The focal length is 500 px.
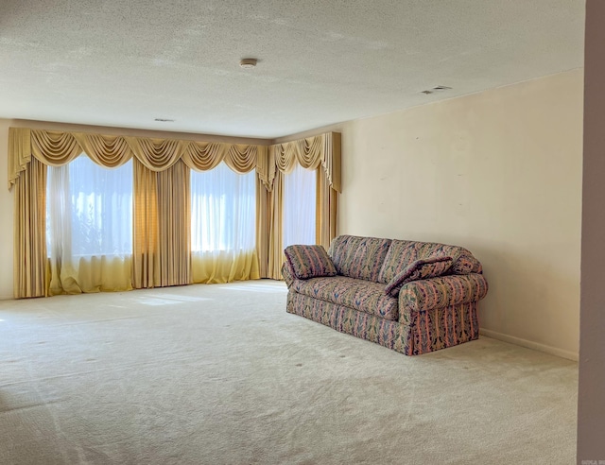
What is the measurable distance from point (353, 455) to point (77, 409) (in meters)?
1.67

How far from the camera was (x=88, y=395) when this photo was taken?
3.18 metres

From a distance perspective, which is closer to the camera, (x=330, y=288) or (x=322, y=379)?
(x=322, y=379)

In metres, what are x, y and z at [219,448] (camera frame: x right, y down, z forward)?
(-0.42, 1.09, 2.51)

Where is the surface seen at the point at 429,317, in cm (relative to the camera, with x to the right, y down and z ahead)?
(106, 71, 415)

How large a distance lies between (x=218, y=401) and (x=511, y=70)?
3.29 metres

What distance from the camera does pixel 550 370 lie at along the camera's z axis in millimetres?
3689

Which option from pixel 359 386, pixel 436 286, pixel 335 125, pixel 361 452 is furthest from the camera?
pixel 335 125

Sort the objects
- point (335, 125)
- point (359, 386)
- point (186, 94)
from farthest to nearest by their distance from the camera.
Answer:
point (335, 125) → point (186, 94) → point (359, 386)

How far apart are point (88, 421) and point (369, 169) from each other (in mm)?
4334

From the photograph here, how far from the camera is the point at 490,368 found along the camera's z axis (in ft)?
12.3

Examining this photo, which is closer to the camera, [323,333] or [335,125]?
[323,333]

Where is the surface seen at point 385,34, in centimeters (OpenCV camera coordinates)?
(51, -123, 308)

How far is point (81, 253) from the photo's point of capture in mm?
6820

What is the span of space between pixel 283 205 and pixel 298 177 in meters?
0.59

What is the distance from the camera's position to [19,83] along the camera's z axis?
4.40m

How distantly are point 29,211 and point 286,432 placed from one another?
5.28m

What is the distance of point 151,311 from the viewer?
18.8 feet

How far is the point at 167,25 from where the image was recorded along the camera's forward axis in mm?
2936

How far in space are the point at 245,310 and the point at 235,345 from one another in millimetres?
1434

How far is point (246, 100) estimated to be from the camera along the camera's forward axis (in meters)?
5.10

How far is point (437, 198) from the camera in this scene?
5.18 m

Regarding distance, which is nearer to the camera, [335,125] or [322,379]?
[322,379]
